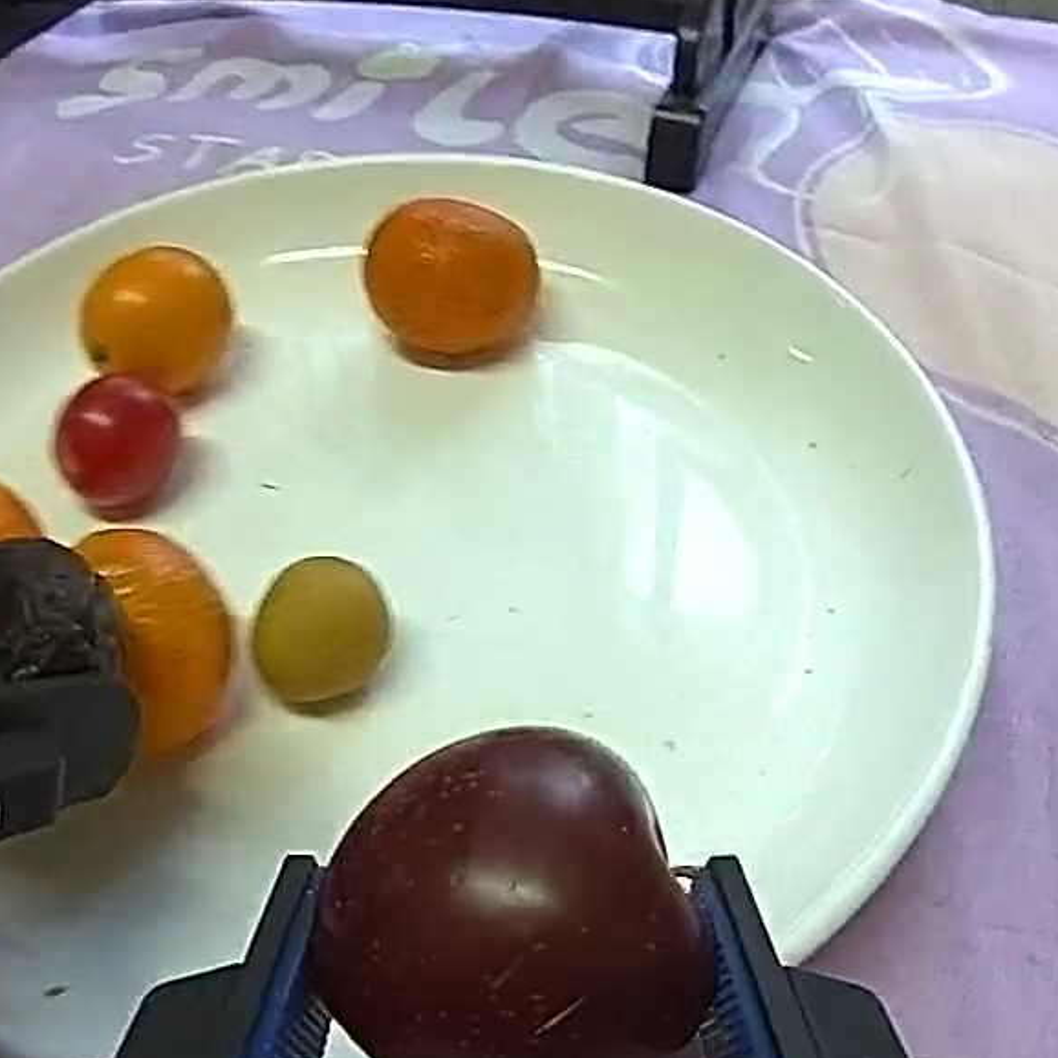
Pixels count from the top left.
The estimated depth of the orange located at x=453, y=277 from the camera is 260 mm.
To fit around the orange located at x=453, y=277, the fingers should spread 42 mm.
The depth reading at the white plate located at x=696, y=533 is 238 mm.
